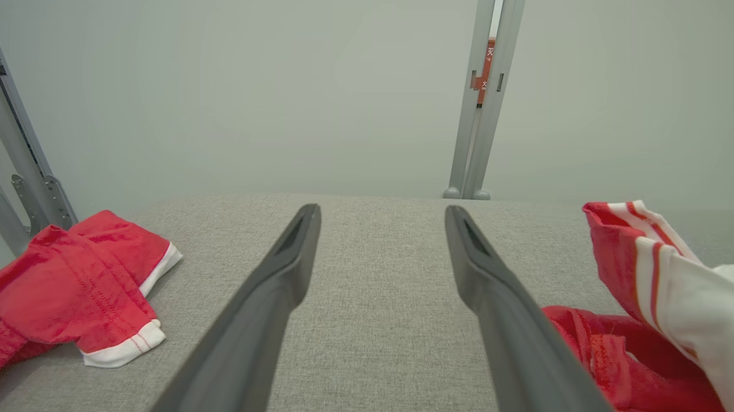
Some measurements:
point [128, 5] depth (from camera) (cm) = 56
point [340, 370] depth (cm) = 20
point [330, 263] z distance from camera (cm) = 29
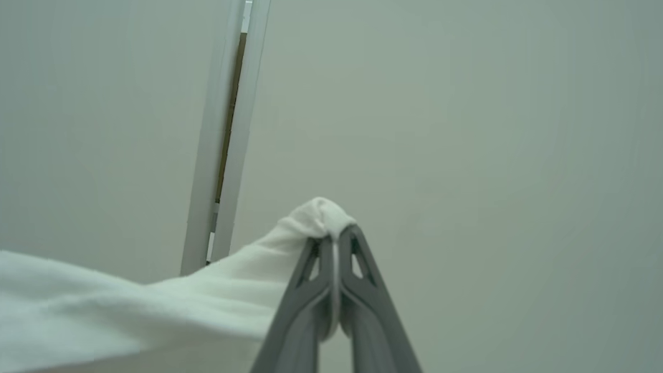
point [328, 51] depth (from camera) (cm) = 60
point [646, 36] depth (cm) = 58
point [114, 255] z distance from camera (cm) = 60
